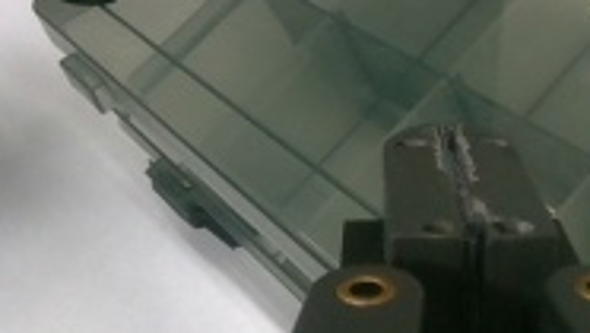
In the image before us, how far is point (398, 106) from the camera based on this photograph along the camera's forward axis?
0.231 metres

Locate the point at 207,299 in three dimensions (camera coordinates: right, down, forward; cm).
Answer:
(-2.7, 4.3, 22.8)

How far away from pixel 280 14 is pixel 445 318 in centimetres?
17.3

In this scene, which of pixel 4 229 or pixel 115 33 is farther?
pixel 4 229

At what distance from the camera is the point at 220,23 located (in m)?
0.240

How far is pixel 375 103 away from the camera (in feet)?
0.770

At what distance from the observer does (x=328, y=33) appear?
0.211 metres

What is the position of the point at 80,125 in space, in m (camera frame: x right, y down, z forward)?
(-0.089, -0.017, 0.309)

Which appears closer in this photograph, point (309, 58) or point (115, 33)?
point (309, 58)

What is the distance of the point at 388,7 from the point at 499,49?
51 millimetres

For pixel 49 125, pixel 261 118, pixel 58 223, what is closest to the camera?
pixel 261 118

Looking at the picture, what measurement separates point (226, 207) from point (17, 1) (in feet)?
0.824

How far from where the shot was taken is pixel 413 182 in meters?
0.098

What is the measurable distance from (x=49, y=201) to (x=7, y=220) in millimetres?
21

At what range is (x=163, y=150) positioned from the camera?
216 millimetres

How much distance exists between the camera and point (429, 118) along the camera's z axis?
7.07 inches

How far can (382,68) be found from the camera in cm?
21.3

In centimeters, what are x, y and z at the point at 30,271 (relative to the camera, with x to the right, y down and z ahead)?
(-9.8, 4.0, 27.3)

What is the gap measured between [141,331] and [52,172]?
9.7 centimetres

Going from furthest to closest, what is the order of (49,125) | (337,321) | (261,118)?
(49,125)
(261,118)
(337,321)

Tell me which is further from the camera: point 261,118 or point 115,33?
point 115,33

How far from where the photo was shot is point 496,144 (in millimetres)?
115

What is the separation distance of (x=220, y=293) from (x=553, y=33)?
0.427 feet
